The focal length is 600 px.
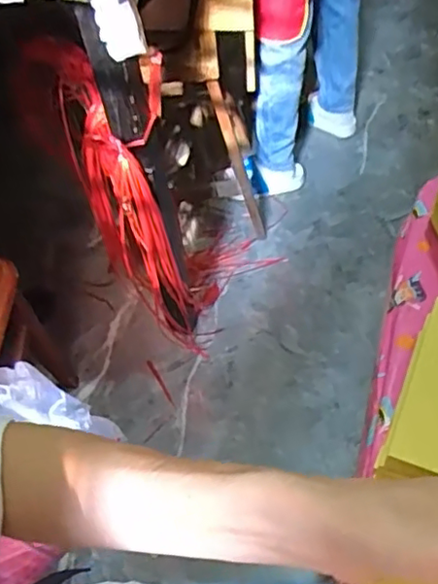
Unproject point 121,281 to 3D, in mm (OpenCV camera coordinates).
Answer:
(-232, -14, 1560)

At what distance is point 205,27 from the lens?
4.397 ft

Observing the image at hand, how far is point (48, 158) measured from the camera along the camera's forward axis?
5.960 ft

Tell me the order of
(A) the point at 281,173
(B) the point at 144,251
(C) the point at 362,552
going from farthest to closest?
(A) the point at 281,173 > (B) the point at 144,251 > (C) the point at 362,552

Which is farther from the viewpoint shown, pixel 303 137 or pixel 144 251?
pixel 303 137

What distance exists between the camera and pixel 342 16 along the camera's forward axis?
1.599 metres

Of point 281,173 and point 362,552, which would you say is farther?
point 281,173

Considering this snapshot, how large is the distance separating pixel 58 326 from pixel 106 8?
827 millimetres

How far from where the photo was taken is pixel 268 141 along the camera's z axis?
5.369 feet

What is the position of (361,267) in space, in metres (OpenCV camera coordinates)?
(0.368, -0.056, 1.555)

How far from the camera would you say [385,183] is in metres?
1.658

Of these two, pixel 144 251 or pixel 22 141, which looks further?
pixel 22 141

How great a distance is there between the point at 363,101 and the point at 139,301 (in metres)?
0.926

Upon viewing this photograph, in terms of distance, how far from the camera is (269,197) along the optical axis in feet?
5.654

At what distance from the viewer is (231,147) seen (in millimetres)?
1513

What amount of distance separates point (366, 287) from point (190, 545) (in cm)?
129.8

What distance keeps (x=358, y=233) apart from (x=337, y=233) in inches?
2.63

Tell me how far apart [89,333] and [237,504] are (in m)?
1.288

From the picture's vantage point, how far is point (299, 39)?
1.469 metres

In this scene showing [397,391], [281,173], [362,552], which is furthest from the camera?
[281,173]

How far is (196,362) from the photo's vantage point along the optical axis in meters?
1.432

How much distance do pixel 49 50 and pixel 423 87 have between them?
1066 mm

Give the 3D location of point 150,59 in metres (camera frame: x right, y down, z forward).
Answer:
(-0.096, -0.336, 1.020)
